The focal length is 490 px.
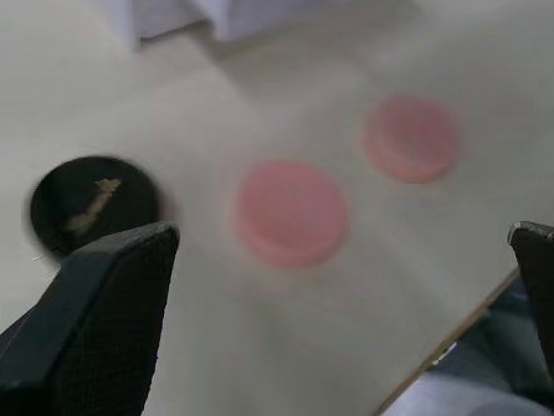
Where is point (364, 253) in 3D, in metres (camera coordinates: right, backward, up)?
(0.044, -0.245, -0.023)

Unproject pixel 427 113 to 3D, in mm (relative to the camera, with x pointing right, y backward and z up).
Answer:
(89, -284, 56)

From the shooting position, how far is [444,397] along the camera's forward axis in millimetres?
370

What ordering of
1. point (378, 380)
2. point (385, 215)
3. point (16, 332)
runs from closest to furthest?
point (16, 332) → point (378, 380) → point (385, 215)

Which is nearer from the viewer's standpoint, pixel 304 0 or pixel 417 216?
pixel 304 0

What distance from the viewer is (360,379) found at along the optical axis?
214 mm

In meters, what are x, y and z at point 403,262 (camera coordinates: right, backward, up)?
(0.064, -0.246, -0.028)

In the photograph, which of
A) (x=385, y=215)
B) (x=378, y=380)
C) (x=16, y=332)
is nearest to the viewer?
(x=16, y=332)

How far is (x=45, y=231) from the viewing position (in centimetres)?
20.2

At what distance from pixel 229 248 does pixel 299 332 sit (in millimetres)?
51

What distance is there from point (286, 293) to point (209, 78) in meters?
0.140

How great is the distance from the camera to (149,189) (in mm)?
217

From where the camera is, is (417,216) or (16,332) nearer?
(16,332)

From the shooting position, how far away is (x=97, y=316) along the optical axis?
6.5 cm

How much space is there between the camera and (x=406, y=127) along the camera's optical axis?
0.275 m

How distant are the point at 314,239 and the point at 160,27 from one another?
0.157 metres

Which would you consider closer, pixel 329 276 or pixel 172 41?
pixel 329 276

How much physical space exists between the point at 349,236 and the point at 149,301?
0.174m

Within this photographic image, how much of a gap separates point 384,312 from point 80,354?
0.617 ft

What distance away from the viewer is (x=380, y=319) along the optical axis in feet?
0.751

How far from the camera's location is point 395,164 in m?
0.263

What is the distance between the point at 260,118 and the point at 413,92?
105mm

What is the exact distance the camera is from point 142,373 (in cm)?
8.1
